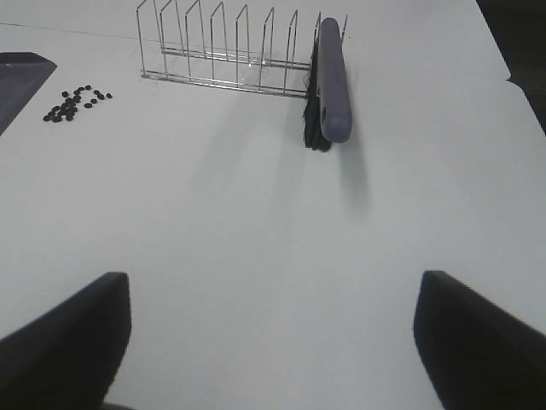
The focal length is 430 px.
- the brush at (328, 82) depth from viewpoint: 43.0 centimeters
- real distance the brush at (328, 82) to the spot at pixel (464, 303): 35.9 centimeters
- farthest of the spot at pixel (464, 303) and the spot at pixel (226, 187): the spot at pixel (226, 187)
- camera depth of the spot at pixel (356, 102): 64.1 centimeters
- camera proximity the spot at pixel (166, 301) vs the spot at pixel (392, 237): the spot at pixel (166, 301)
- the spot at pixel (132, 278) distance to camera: 40.9 centimeters
